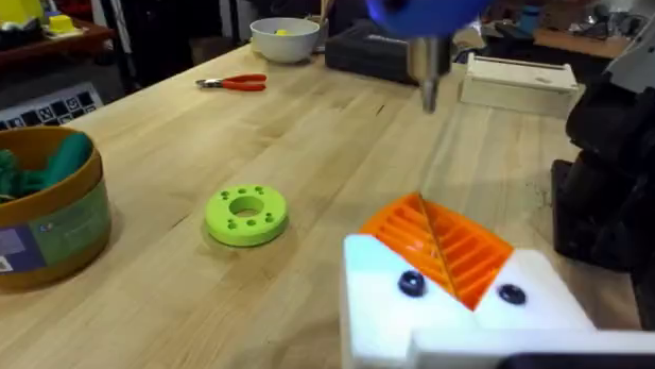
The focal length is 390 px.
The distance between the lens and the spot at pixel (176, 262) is 37.9 centimeters.
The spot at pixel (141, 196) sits 46.2 centimeters from the camera.
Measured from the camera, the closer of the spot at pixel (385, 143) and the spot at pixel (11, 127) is the spot at pixel (385, 143).
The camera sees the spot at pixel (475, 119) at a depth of 67.2 centimeters.
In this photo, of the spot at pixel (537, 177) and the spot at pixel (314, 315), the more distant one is the spot at pixel (537, 177).
